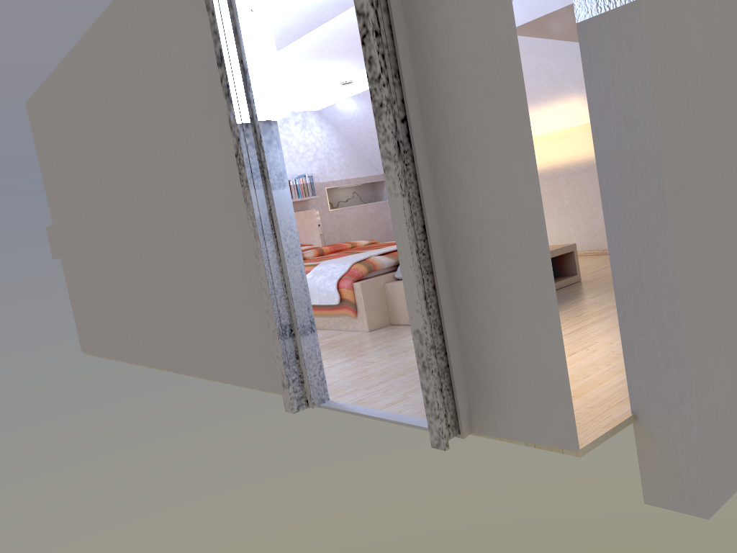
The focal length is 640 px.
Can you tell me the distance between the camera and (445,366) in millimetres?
2251

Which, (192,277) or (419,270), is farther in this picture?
(192,277)

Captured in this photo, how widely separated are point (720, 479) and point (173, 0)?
10.8 ft

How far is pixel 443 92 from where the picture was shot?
81.8 inches

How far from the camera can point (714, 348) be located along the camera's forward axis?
212 cm

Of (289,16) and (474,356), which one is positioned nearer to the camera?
(474,356)

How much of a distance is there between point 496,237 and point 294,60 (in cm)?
466

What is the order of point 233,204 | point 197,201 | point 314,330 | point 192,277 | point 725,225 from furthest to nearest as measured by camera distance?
point 192,277 → point 197,201 → point 233,204 → point 314,330 → point 725,225

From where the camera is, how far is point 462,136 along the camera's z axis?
2.05 metres

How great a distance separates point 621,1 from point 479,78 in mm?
483

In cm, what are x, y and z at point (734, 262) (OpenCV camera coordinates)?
(129, -5, 225)

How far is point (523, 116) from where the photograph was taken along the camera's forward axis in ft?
6.12

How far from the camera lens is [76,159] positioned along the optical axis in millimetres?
5120

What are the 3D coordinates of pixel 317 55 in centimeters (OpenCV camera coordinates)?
(-48, -210, 608)

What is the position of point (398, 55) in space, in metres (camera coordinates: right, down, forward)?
(0.10, -0.74, 2.13)

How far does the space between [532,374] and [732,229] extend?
92cm

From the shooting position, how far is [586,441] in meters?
2.02

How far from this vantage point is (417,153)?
7.08ft

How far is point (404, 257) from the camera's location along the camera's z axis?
2121mm

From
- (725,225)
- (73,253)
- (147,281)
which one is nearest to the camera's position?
(725,225)

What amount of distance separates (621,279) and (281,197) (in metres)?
1.48

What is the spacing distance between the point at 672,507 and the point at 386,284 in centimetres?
273

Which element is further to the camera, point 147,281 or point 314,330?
point 147,281
